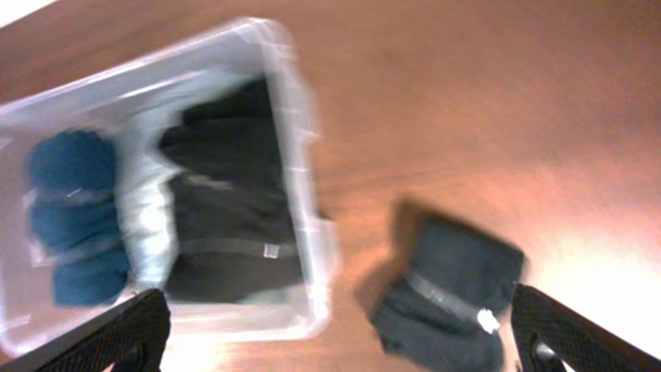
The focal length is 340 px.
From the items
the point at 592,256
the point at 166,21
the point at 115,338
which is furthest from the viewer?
the point at 166,21

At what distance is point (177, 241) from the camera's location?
1.123ft

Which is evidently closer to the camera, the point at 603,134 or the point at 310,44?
the point at 603,134

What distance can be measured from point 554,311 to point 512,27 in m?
0.371

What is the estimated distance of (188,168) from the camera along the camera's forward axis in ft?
1.069

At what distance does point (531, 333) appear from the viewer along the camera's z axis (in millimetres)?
84

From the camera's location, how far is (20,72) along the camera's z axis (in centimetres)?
56.3

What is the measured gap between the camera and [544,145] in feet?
1.138

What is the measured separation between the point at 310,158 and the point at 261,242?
14.8cm

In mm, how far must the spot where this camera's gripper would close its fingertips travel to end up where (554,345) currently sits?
55

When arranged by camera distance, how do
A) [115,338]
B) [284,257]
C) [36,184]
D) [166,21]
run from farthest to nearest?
1. [166,21]
2. [36,184]
3. [284,257]
4. [115,338]

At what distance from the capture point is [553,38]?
0.344 m

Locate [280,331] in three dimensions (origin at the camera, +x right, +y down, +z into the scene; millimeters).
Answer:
(-41, 126, 288)

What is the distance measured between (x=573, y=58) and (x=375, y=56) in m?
0.204

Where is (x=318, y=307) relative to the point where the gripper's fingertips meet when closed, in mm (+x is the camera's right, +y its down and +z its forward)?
(-7, 68, 187)

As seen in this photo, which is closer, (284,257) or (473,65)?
(284,257)

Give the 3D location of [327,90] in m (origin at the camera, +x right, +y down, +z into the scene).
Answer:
(0.001, -0.116, 0.411)

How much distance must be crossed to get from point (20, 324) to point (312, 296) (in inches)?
14.71

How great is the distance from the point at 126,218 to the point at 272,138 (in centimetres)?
22.0

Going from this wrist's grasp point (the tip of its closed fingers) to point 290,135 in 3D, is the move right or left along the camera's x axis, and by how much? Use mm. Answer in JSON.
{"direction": "left", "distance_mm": 31}

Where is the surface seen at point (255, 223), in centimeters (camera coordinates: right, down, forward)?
(-6.5, 3.5, 30.2)

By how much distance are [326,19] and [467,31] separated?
0.165m

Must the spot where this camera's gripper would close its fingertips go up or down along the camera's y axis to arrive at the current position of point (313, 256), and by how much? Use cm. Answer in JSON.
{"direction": "down", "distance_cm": 2.6}

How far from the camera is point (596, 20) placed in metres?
0.334

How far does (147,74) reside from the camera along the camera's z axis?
0.347 metres

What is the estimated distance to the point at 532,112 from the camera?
13.77 inches
